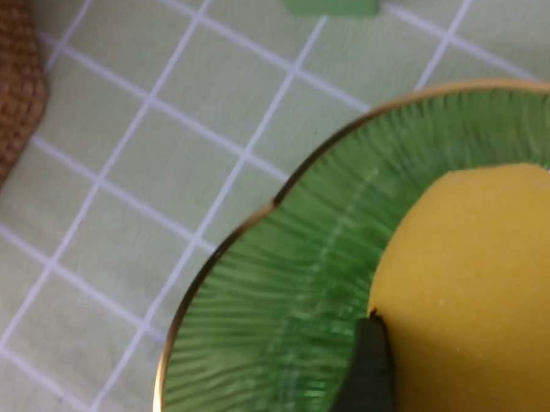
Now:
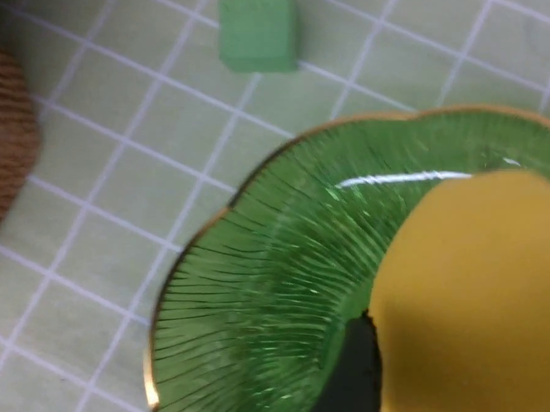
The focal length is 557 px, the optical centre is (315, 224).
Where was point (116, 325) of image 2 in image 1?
[127, 338]
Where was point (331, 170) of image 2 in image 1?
[415, 158]
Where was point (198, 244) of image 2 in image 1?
[232, 248]
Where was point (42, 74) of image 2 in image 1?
[54, 9]
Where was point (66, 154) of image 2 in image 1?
[77, 113]
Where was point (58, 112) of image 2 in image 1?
[69, 57]
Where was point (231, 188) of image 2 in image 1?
[281, 174]
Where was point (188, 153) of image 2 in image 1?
[228, 121]
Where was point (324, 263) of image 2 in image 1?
hidden
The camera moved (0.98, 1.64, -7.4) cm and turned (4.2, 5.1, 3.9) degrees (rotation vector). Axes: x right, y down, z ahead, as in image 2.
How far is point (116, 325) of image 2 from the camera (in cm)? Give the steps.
Match in image 1: (127, 338)
Lens distortion: small
Corrected for the turn = (127, 338) rotated by (-4.2, -5.1, -3.9) degrees = (76, 401)
Parallax in y = 401 - 325 = 76 px
Pixels from centre = 401 - 224 = 177 px
Depth = (focal length * move down - pixels from centre * move ahead) / parallax = (557 * 1.64 - 177 * (-7.4)) / 76 = (913.48 - (-1309.8)) / 76 = 2223.28 / 76 = 29.3 cm
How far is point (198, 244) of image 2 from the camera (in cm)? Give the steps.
Match in image 1: (232, 248)
Lens distortion: small
Corrected for the turn = (232, 248) rotated by (-4.2, -5.1, -3.9) degrees = (183, 297)
Parallax in y = 297 - 244 = 53 px
Pixels from centre = 297 - 224 = 73 px
Depth = (focal length * move down - pixels from centre * move ahead) / parallax = (557 * 1.64 - 73 * (-7.4)) / 53 = (913.48 - (-540.2)) / 53 = 1453.68 / 53 = 27.4 cm
